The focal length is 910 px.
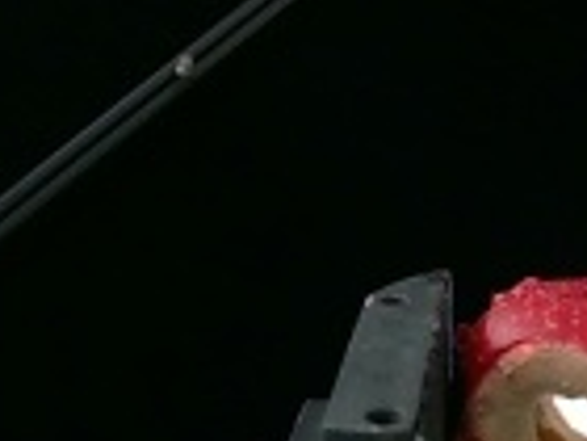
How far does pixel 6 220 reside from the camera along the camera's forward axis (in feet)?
3.91

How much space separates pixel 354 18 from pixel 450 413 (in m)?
1.28

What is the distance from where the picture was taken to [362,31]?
1346 millimetres

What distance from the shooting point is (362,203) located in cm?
131.6

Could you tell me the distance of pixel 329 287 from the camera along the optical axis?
1.29 metres

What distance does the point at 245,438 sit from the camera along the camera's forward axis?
124.3 centimetres

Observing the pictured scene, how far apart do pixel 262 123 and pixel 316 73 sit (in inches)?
4.26

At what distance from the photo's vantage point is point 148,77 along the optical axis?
1267 mm

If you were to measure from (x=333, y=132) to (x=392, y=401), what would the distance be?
1248 mm

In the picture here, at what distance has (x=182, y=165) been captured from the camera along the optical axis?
126.6cm

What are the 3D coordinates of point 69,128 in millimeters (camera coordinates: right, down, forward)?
(-268, -112, 1243)

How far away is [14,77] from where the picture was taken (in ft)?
4.07

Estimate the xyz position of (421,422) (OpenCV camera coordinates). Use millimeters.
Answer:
(11, 18, 79)

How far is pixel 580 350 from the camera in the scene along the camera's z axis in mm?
92

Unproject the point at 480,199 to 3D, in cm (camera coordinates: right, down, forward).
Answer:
(28.0, -3.3, 135.4)

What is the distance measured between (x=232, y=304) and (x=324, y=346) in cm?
13.7

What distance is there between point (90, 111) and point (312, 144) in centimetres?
28.5

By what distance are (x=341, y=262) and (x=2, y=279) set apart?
0.42 m
